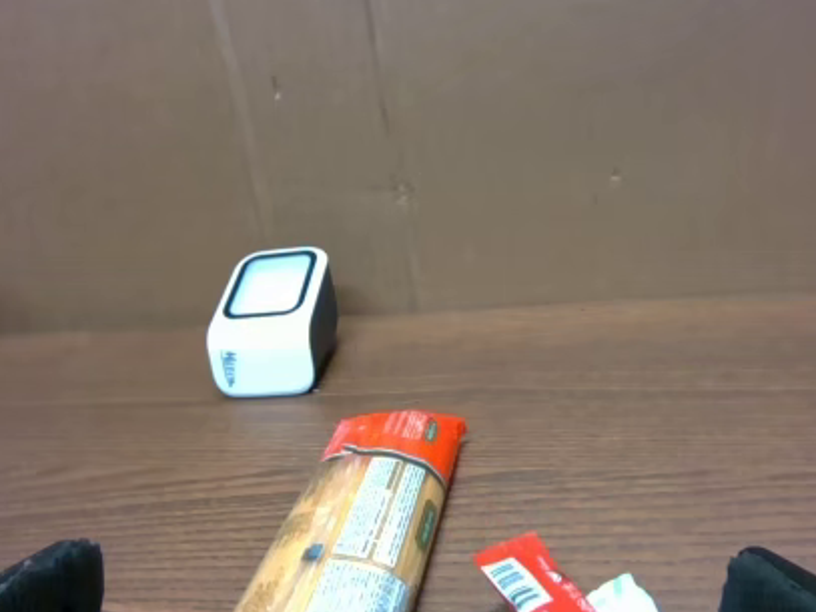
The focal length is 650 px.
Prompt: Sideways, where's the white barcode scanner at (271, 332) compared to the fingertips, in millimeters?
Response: left 117

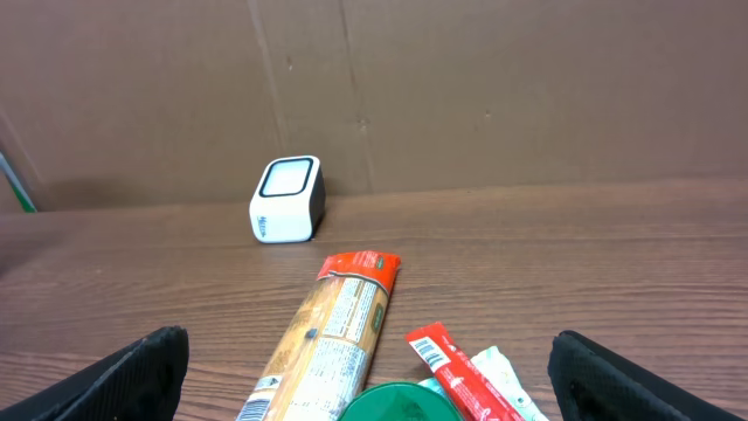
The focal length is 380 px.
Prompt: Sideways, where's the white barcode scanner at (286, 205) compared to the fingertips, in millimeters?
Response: left 117

